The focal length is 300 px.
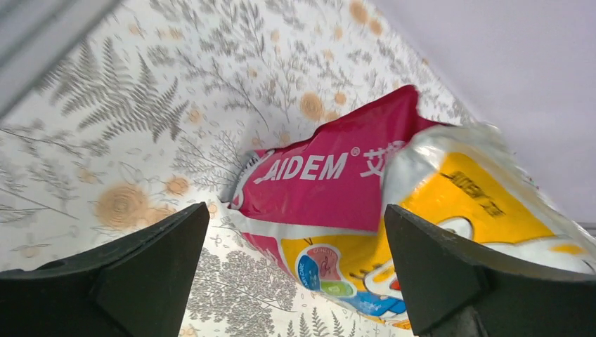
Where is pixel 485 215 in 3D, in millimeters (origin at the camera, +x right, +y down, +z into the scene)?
(120, 28, 193)

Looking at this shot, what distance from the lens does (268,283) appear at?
1.197 ft

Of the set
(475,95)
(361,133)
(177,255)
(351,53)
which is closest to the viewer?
(177,255)

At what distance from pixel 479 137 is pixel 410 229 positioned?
0.251ft

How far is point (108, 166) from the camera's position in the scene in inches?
11.59

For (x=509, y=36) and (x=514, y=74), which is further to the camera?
(x=514, y=74)

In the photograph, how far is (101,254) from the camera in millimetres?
82

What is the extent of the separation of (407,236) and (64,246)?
0.300 metres

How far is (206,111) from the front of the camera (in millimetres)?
350

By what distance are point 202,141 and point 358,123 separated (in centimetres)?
19.5

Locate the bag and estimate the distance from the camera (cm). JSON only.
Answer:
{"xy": [330, 175], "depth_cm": 22.9}

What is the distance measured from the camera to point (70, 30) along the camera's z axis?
0.295 meters

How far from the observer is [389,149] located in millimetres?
191

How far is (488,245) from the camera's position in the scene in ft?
0.693

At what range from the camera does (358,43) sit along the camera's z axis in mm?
490

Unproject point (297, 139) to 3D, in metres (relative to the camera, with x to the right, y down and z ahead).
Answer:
(-0.002, -0.044, 0.410)

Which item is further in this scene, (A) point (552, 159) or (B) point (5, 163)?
(A) point (552, 159)

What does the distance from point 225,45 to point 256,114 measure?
92mm
